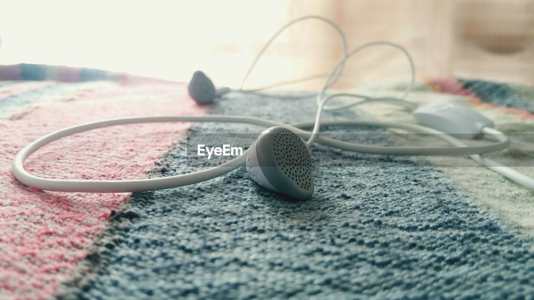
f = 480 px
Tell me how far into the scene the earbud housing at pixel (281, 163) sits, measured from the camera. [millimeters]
101
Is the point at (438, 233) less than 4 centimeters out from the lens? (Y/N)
N.
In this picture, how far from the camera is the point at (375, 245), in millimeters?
88
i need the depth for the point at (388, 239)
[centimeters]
9.0
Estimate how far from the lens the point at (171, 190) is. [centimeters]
10.3
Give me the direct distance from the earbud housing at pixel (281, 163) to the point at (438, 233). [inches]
1.3
